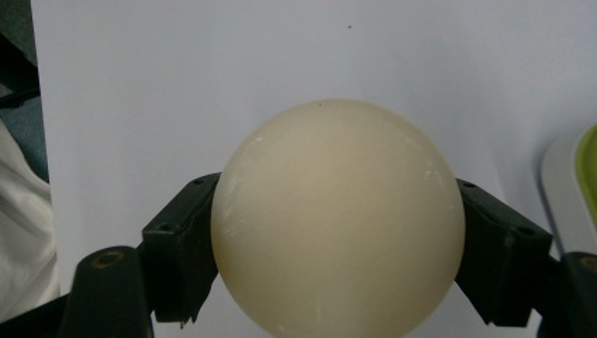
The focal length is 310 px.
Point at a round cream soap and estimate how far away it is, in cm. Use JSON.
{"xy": [338, 214], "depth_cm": 6.8}
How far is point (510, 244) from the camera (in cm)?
6.3
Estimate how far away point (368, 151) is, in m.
0.07
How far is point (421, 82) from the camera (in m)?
0.16
